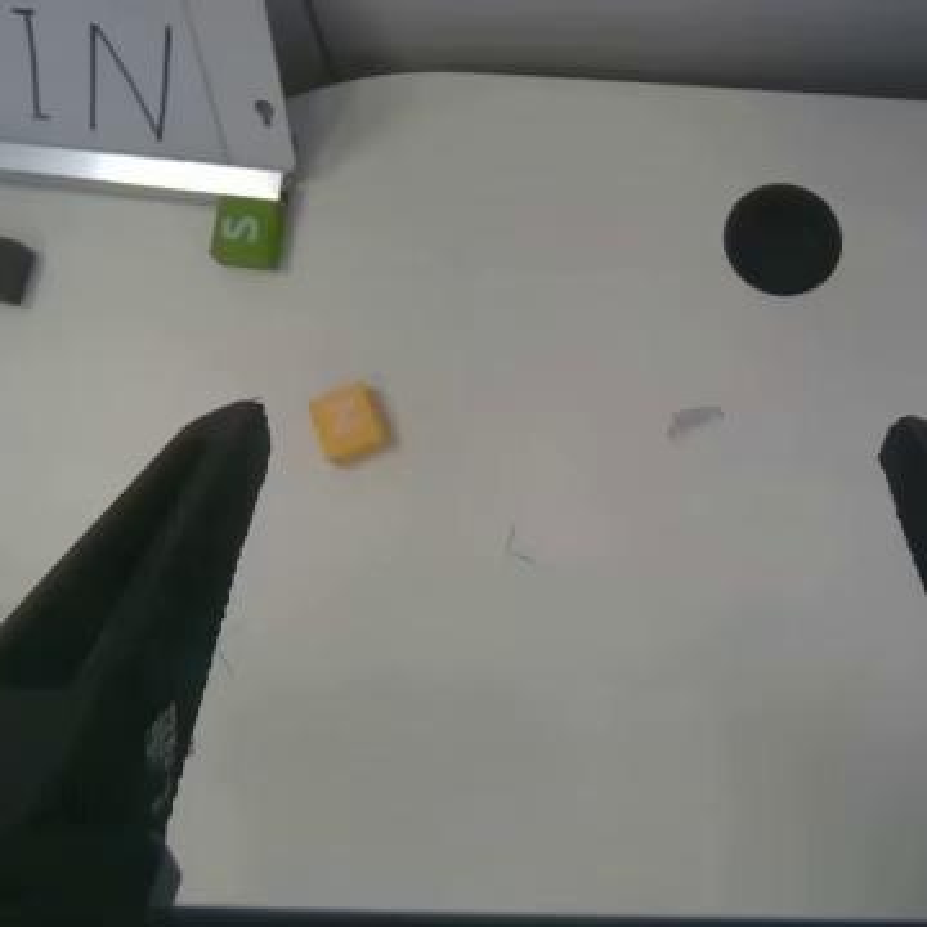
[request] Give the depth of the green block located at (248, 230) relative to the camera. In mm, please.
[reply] The green block located at (248, 230) sits about 407 millimetres away.
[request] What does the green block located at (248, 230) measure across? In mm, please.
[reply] roughly 33 millimetres
